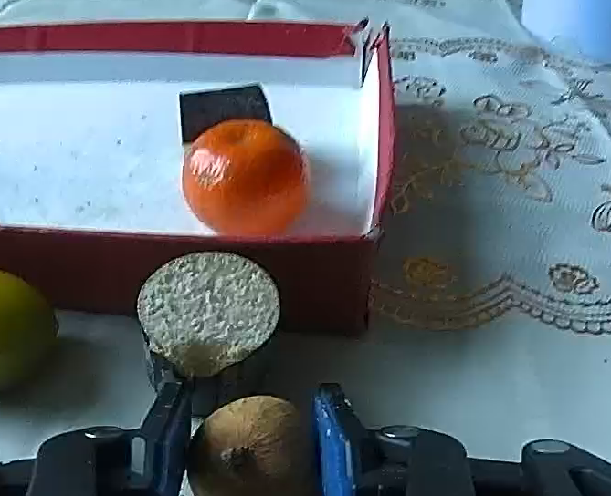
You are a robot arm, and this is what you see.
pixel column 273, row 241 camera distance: 0.182 m
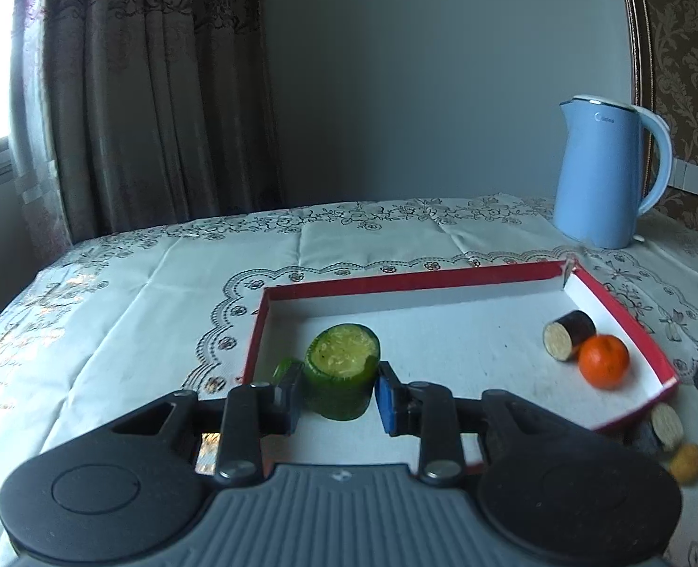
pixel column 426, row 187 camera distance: 1.169 m
